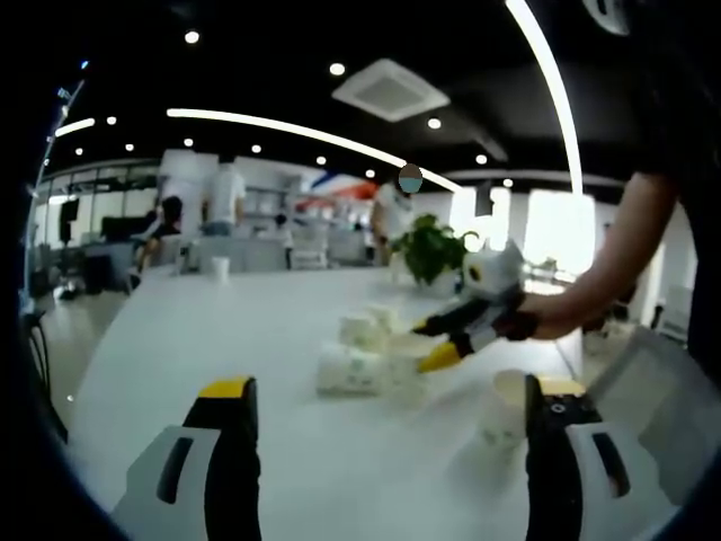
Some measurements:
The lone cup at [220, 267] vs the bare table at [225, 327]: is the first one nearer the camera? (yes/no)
no

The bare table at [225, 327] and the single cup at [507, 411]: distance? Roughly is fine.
52 centimetres

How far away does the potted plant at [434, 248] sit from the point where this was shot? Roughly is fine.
83 centimetres

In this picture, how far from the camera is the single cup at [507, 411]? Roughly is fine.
17 centimetres

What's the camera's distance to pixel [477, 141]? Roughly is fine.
354 centimetres

